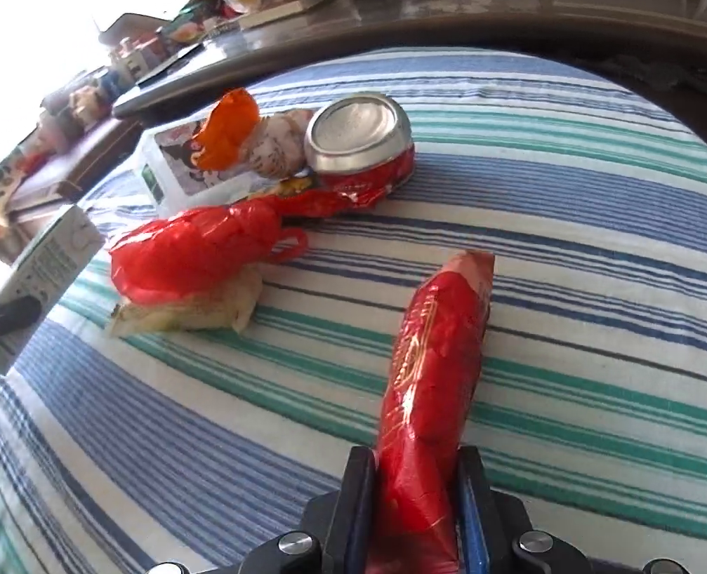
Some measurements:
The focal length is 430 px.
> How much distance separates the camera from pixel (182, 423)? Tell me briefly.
Maybe 18.5 centimetres.
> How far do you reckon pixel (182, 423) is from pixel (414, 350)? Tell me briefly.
12.5 centimetres or so.
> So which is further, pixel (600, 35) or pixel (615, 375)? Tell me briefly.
Probably pixel (600, 35).
